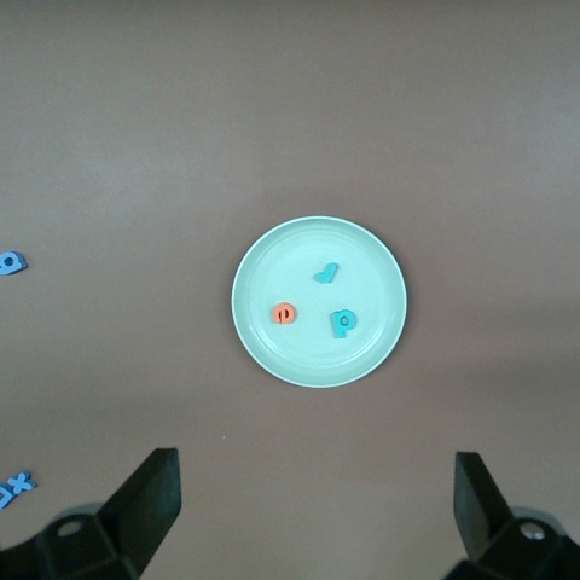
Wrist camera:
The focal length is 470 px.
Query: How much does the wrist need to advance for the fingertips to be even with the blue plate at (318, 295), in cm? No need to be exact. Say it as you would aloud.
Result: Thirty-nine centimetres
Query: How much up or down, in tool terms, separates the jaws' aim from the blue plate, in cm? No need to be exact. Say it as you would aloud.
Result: One centimetre up
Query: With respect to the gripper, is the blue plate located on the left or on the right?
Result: Left
